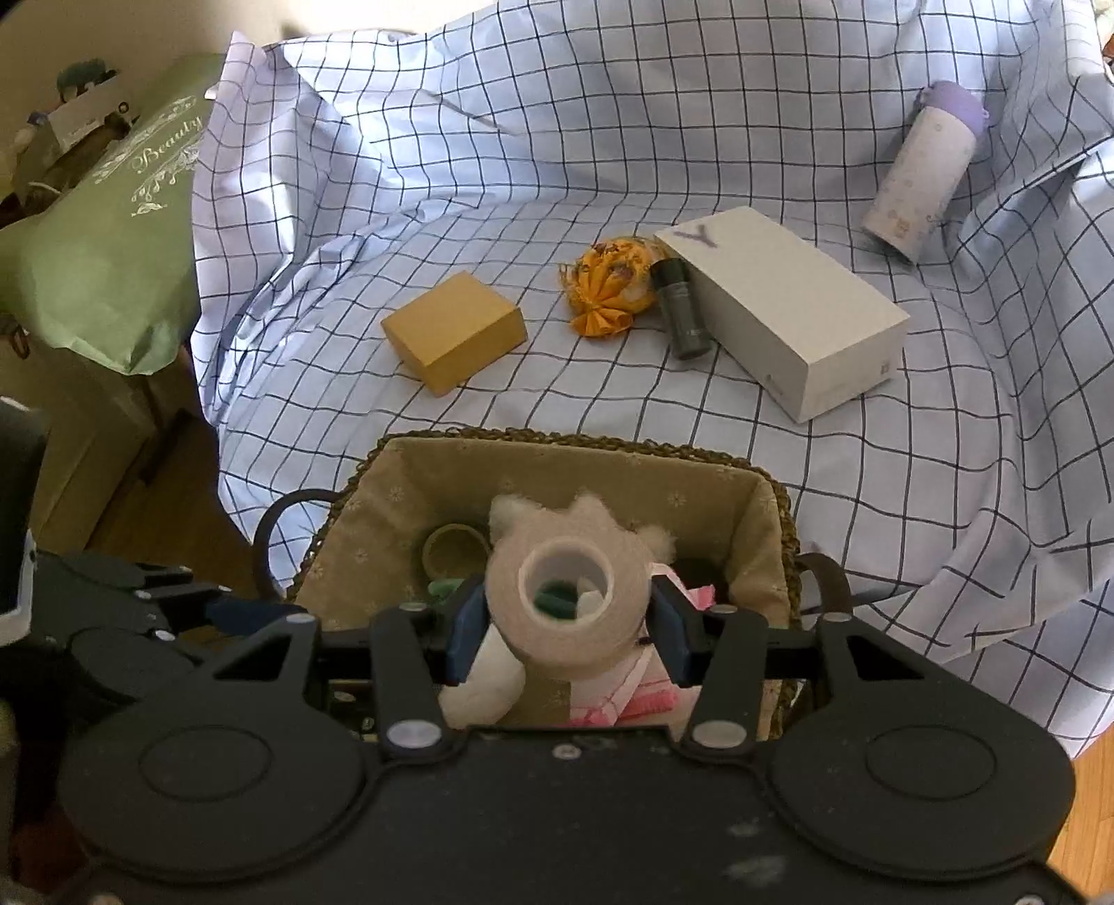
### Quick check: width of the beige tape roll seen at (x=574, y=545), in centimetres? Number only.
4.0

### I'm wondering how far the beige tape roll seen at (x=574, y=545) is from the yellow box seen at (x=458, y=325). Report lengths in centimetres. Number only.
28.1

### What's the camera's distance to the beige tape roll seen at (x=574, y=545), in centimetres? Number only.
12.2

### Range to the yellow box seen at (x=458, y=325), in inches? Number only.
14.3

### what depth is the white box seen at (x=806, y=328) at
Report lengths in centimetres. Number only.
27.0

